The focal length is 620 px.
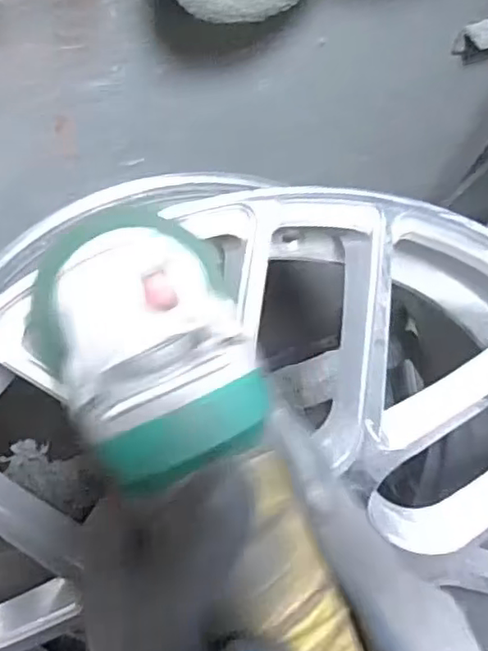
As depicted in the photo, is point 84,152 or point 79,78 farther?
point 84,152

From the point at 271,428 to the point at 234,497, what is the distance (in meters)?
0.041

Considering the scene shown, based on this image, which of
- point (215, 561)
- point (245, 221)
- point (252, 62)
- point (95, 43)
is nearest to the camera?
point (215, 561)

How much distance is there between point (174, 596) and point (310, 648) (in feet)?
0.168

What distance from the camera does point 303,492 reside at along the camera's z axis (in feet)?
0.786

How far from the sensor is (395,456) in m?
0.394

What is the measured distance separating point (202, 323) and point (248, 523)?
0.230 feet

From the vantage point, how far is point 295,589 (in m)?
0.227

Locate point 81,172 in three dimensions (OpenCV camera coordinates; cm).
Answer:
(-14.9, -14.0, 54.9)

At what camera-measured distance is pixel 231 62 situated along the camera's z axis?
508 millimetres

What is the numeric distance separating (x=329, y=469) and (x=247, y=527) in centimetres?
4.7

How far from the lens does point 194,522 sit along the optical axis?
0.698 feet

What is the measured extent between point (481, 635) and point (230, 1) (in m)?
0.511

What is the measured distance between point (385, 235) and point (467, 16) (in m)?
0.371

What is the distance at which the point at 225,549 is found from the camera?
0.689 ft

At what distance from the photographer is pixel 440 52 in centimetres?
63.5

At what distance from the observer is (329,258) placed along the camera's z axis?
1.293 ft

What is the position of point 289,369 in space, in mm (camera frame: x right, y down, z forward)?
(45, 44, 651)

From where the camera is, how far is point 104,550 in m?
0.242

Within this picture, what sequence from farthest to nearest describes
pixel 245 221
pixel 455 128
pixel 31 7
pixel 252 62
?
pixel 455 128, pixel 252 62, pixel 31 7, pixel 245 221

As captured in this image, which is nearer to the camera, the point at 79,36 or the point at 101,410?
the point at 101,410

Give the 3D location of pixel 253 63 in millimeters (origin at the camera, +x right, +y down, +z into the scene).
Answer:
(8, -225, 520)

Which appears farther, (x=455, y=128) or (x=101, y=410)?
(x=455, y=128)
